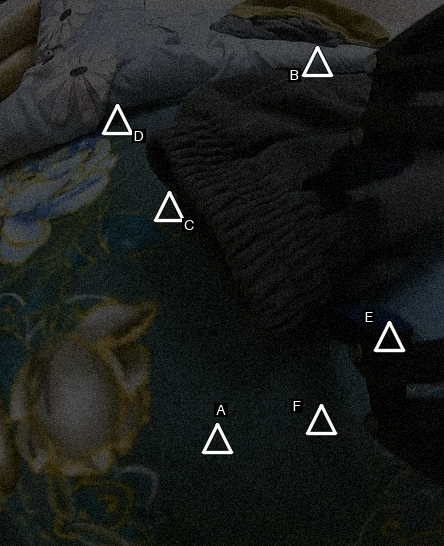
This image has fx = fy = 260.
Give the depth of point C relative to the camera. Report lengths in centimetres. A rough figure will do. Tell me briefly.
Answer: Approximately 18 centimetres.
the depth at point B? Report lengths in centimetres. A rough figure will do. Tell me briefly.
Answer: Estimated at 28 centimetres.
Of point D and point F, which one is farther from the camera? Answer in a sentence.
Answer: That's point D.
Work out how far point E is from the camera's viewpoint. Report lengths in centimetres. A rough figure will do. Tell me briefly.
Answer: Estimated at 6 centimetres.
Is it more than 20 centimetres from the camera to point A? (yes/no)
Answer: no
